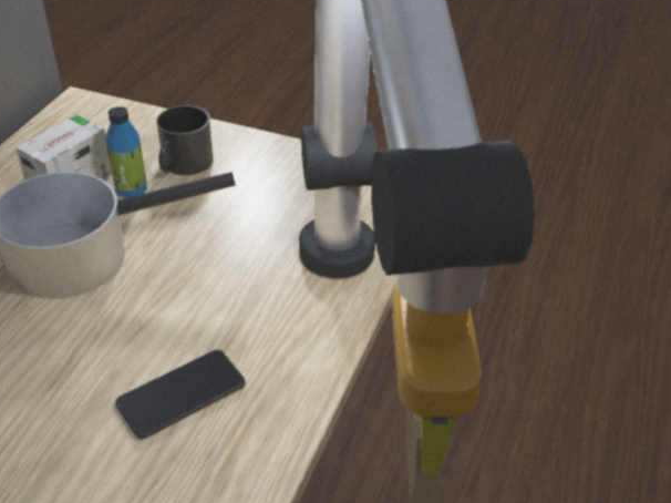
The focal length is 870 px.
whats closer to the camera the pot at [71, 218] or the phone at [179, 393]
The phone

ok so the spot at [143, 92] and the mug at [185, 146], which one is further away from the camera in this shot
The spot at [143, 92]

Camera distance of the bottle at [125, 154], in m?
1.31m

